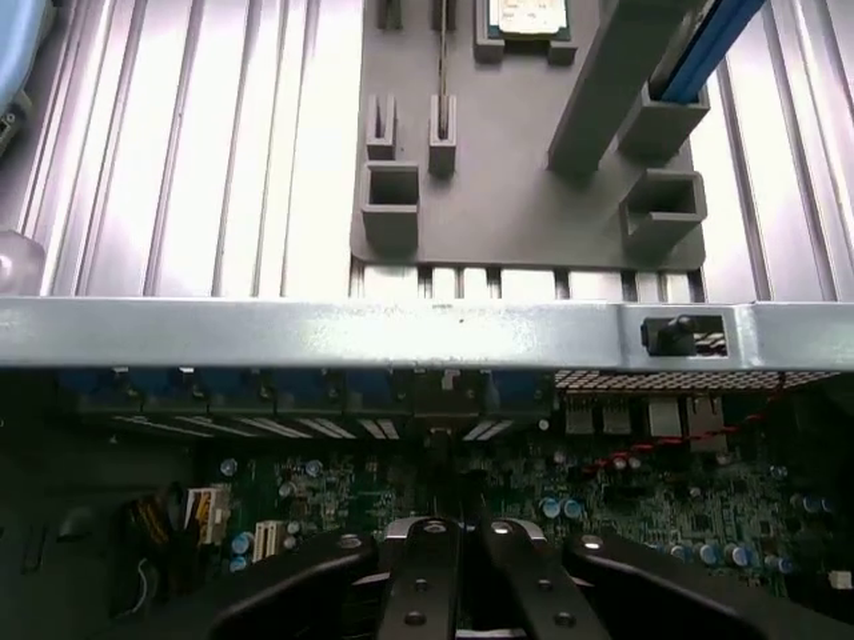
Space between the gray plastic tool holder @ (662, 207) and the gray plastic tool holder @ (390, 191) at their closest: 116 mm
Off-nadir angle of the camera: 18°
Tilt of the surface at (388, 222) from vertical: 6°
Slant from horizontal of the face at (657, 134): 86°
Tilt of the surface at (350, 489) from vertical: 90°
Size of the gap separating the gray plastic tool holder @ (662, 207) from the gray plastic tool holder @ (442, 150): 99 mm
